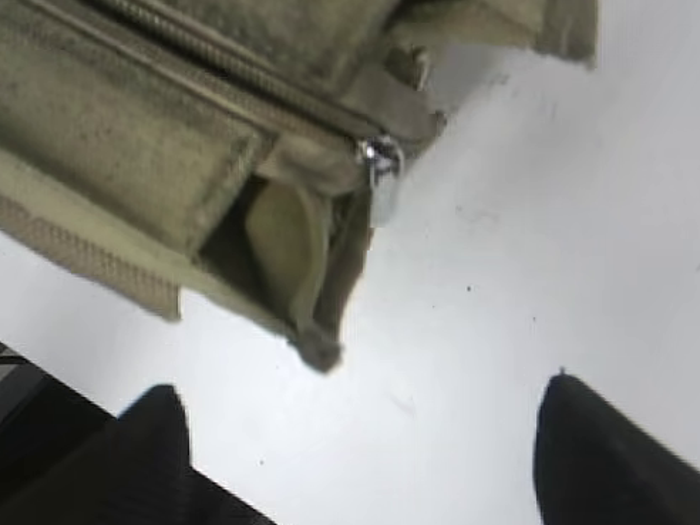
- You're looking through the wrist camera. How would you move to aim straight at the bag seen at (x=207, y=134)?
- left: 32 mm, then up: 43 mm
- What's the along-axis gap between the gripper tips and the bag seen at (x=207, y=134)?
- 47 mm
